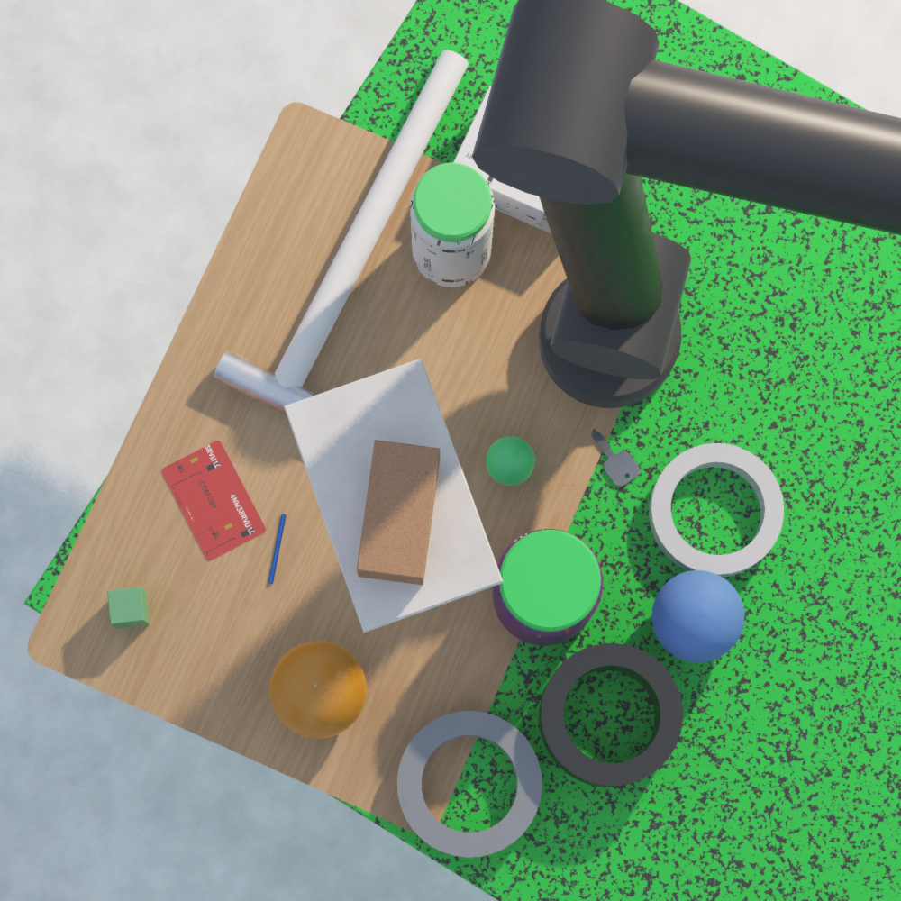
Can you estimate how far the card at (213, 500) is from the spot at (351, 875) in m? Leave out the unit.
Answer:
0.71
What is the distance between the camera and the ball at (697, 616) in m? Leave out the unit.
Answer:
1.71
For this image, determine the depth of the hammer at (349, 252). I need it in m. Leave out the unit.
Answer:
1.80
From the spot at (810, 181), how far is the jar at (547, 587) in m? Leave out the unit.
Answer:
0.49
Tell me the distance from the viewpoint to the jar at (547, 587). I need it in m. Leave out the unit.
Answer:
1.68
